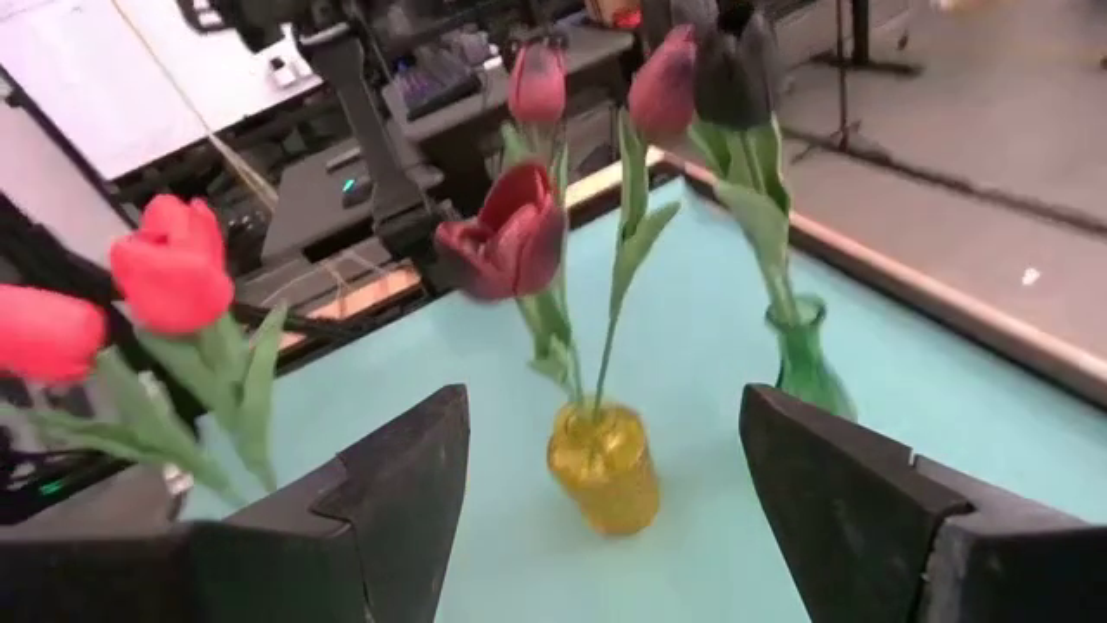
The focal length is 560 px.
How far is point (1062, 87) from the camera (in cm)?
222.0
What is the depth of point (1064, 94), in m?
2.185
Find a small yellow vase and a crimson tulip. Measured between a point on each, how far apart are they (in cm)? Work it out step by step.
Small yellow vase: at (597, 452), depth: about 37.8 cm
Crimson tulip: at (497, 248), depth: about 18.3 cm
Offset across the image: about 12.3 cm
Depth offset = 37.8 - 18.3 = 19.5 cm
Straight-line distance = sqrt(offset across the image^2 + depth offset^2) = sqrt(12.3^2 + 19.5^2) = 23.1 cm
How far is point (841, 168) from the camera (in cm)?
229.4
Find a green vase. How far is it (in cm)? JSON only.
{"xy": [808, 379], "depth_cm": 37.4}
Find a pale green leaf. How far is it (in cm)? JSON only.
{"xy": [635, 248], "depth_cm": 28.7}
